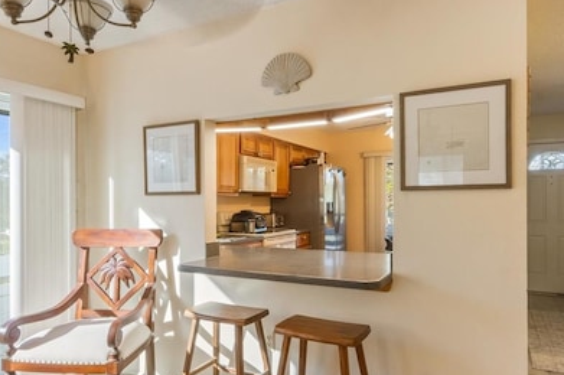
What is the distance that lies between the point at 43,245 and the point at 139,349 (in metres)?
1.18

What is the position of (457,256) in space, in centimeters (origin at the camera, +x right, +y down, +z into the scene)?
(87, 34, 183)

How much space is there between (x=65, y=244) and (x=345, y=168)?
4.13 metres

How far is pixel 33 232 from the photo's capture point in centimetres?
283

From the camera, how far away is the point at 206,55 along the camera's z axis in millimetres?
2647

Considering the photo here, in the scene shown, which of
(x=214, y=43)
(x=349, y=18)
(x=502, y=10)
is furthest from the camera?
(x=214, y=43)

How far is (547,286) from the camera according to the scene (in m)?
4.96

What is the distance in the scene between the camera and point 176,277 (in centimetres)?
271

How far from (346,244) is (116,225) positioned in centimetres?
358

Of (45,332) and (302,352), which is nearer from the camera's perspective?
(302,352)

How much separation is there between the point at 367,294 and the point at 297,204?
130 inches

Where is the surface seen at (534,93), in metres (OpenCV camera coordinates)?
(2.70, -0.99, 4.07)

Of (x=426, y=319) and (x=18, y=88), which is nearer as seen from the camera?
(x=426, y=319)

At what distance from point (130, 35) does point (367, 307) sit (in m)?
2.45

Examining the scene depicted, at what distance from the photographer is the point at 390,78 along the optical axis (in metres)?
2.04

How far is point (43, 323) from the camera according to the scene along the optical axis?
287cm

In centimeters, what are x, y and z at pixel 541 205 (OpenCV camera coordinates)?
(354, 26, 507)

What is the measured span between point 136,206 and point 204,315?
116 cm

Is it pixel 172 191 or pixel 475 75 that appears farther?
pixel 172 191

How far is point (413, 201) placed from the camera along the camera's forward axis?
6.41 ft

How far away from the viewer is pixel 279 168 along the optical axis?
5026 millimetres

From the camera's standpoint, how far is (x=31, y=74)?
2.89 meters

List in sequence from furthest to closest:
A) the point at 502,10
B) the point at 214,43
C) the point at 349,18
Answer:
the point at 214,43 > the point at 349,18 > the point at 502,10
